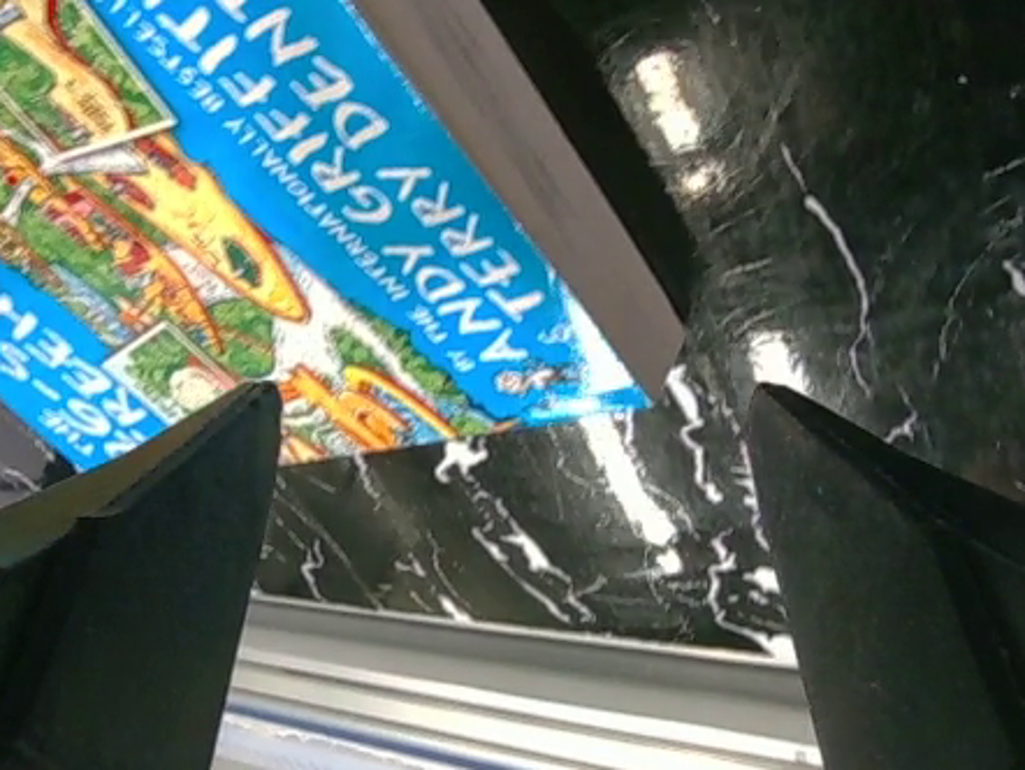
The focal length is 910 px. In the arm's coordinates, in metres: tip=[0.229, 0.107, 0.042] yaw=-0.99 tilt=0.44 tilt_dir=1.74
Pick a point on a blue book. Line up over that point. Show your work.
Blue book: pixel (103, 126)
Spot straight below the gripper: (541, 354)
Offset right in the image ~ -0.081 m
Offset up in the image ~ 0.031 m
Image right, in the arm's axes = (cos(yaw), sin(yaw)) = (cos(-0.99), sin(-0.99)) = (0.549, -0.836)
Image up, in the arm's axes = (-sin(yaw), cos(yaw)) = (0.836, 0.549)
Move = offset right * image right + offset up * image up = -0.081 * (0.549, -0.836) + 0.031 * (0.836, 0.549) = (-0.019, 0.085) m
New position = tip + move = (0.229, 0.107) + (-0.019, 0.085) = (0.210, 0.192) m
Length of the move = sqrt((-0.019)**2 + 0.085**2) = 0.087 m
Lined up to begin with (within 0.02 m)? 0.087 >= 0.02, so no
